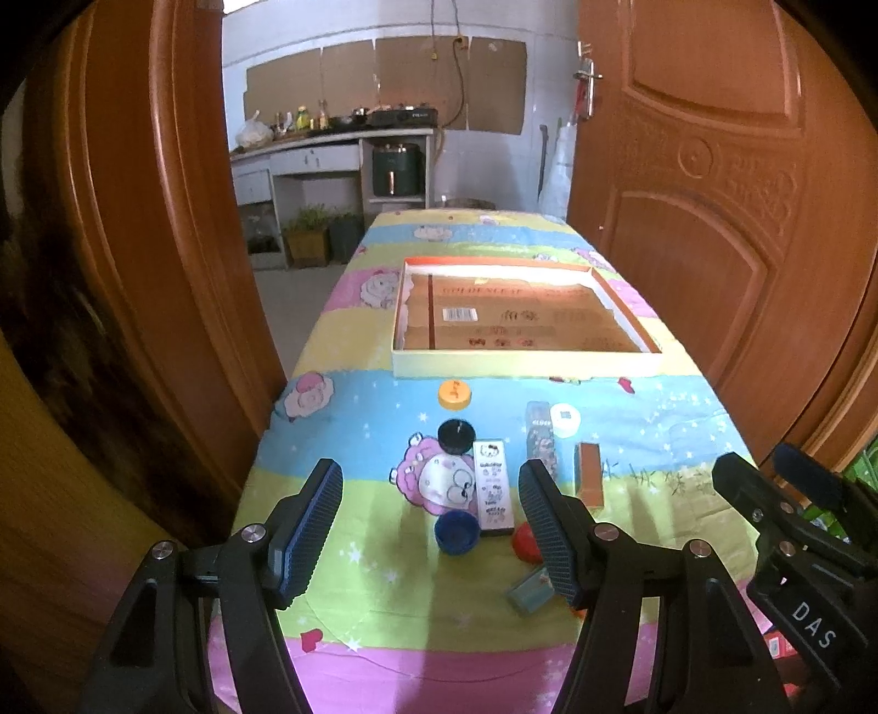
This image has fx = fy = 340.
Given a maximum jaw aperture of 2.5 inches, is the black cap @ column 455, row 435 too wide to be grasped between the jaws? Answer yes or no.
No.
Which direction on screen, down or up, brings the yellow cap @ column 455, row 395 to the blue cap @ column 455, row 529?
Down.
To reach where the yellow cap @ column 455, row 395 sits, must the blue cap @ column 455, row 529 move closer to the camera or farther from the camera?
Farther.
